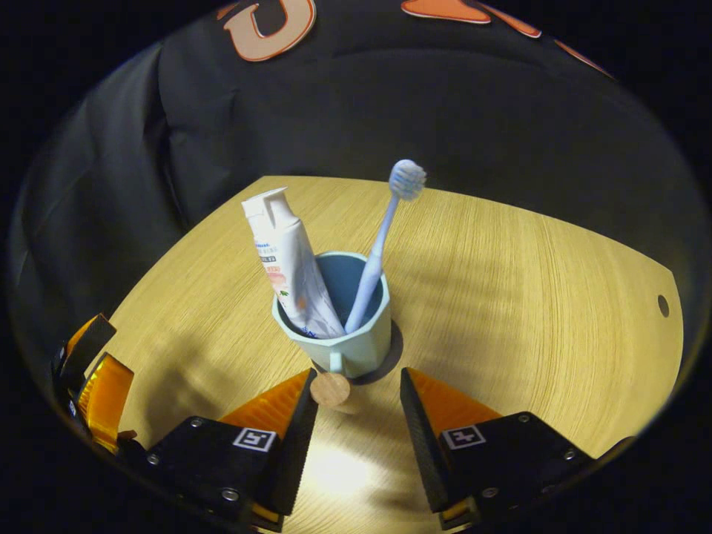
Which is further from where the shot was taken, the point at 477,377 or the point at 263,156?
the point at 263,156

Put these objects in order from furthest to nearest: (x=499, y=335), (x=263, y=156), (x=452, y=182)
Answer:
(x=263, y=156) → (x=452, y=182) → (x=499, y=335)

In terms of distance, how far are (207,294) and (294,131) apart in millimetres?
440

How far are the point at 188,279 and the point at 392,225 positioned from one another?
389 millimetres

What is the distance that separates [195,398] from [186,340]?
10.5 centimetres

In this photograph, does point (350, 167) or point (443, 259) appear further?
point (350, 167)

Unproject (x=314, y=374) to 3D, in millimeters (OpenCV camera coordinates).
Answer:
(-26, 76, 134)

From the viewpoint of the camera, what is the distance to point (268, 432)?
0.063 metres

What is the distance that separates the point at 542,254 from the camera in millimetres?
285

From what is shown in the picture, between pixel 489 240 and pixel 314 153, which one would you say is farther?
pixel 314 153

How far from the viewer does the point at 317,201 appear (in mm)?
481

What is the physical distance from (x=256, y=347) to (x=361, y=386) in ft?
0.447

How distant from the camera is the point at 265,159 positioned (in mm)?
563

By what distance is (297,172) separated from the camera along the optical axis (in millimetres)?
565

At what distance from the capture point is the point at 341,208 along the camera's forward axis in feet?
1.463

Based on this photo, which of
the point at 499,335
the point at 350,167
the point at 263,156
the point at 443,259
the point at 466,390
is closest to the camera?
the point at 466,390

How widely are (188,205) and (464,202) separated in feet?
2.681

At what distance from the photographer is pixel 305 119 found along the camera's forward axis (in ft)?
1.385

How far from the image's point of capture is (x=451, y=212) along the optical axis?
1.270ft

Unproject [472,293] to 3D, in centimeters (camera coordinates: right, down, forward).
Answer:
(14.1, 3.5, 26.5)

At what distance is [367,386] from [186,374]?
24.4 centimetres

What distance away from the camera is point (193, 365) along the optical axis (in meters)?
0.241

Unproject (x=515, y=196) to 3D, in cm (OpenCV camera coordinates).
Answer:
(30.0, -15.5, 36.1)
